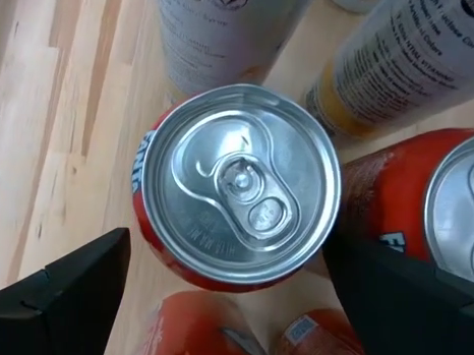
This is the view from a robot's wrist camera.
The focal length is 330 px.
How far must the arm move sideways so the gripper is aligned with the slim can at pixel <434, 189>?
It's 5.7 cm to the right.
